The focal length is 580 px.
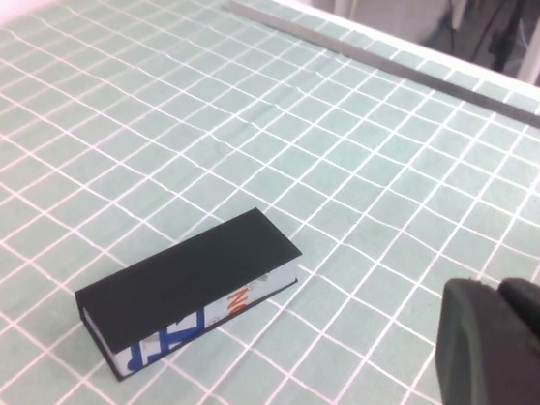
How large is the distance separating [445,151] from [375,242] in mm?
171

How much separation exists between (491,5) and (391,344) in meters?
2.561

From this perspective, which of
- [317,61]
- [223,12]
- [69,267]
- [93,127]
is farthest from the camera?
[223,12]

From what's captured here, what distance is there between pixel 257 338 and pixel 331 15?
0.566m

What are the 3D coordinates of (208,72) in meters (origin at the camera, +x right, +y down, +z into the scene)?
(-0.077, -0.164, 0.735)

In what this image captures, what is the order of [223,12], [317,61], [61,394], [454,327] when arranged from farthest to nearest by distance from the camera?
1. [223,12]
2. [317,61]
3. [61,394]
4. [454,327]

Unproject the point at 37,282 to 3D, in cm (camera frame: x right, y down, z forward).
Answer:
(-19.2, 6.6, 48.6)

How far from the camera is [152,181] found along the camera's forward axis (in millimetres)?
583

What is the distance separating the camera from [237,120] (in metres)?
0.666

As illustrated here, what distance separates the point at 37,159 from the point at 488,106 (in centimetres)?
52.2

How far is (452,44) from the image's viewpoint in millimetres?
2444

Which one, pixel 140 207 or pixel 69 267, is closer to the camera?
pixel 69 267

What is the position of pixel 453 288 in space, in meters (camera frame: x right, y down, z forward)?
(0.033, 0.016, 0.107)

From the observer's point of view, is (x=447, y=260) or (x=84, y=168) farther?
(x=84, y=168)

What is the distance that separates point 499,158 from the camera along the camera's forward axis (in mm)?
648

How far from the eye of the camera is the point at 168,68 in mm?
734

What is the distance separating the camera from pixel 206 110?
67.6cm

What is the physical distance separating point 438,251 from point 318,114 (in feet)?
0.753

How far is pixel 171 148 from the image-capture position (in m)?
0.623

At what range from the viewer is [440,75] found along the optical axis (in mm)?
767

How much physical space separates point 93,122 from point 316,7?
97.8 centimetres

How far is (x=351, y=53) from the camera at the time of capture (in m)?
0.790

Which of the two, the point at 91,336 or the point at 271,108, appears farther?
the point at 271,108
